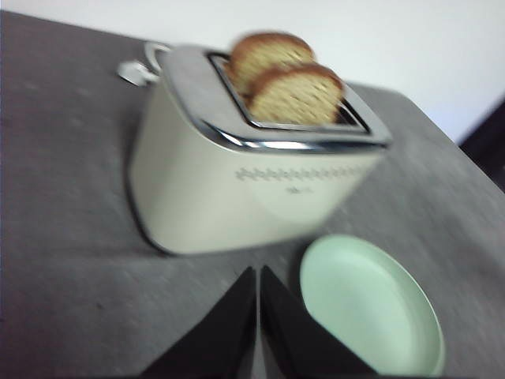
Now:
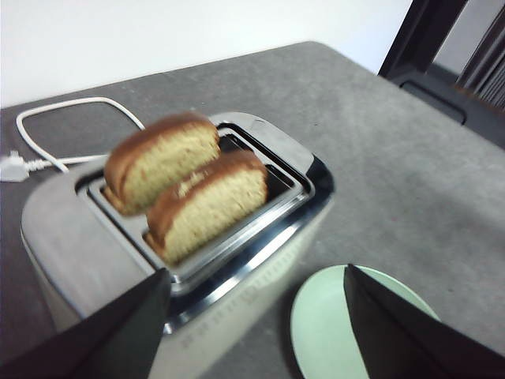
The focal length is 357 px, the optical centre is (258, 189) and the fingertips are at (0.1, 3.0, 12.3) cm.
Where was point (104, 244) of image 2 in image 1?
[214, 85]
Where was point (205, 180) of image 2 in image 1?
[303, 70]
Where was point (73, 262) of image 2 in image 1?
[191, 82]
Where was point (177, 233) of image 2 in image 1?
[267, 100]
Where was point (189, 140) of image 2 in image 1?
[295, 57]
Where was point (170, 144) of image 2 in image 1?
[282, 50]
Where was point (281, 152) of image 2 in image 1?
[355, 106]
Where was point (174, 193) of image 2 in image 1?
[278, 69]
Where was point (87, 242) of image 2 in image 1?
[203, 79]
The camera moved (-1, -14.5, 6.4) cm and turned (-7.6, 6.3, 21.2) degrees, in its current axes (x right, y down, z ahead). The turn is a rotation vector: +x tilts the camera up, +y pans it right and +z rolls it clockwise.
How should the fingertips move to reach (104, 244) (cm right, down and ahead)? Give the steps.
In image 1: (214, 85)
Lens distortion: small
Without the rotation = (214, 85) rotated by (7.6, -6.3, -21.2) degrees = (125, 61)
Shift in y = 61 − 244 = -183 px
Pixels from centre = 61 − 189 = -128 px
Depth = (focal length × move down − pixels from centre × move ahead) / shift = (357 × (-14.5) − (-128) × 6.4) / (-183) = (-5176.5 − (-819.2)) / (-183) = -4357.3 / (-183) = 23.8 cm
Right of the camera = (x − centre x) × depth / focal length = (104 − 258) × 23.8 / 357 = -10.3 cm
Down from the camera = (y − centre y) × depth / focal length = (244 − 189) × 23.8 / 357 = 3.7 cm
Offset = (right, down, depth) − fingertips = (-10.3, 3.7, 23.8) − (0.1, 3.0, 12.3) = (-10.4, 0.7, 11.5) cm
Between the fingers? no
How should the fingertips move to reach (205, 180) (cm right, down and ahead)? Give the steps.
In image 1: (303, 70)
Lens distortion: small
Without the rotation = (303, 70) rotated by (7.6, -6.3, -21.2) degrees = (208, 14)
Shift in y = 14 − 180 = -166 px
Pixels from centre = 14 − 189 = -175 px
Depth = (focal length × move down − pixels from centre × move ahead) / shift = (357 × (-14.5) − (-175) × 6.4) / (-166) = (-5176.5 − (-1120)) / (-166) = -4056.5 / (-166) = 24.4 cm
Right of the camera = (x − centre x) × depth / focal length = (205 − 258) × 24.4 / 357 = -3.6 cm
Down from the camera = (y − centre y) × depth / focal length = (180 − 189) × 24.4 / 357 = -0.6 cm
Offset = (right, down, depth) − fingertips = (-3.6, -0.6, 24.4) − (0.1, 3.0, 12.3) = (-3.7, -3.6, 12.1) cm
Between the fingers? no
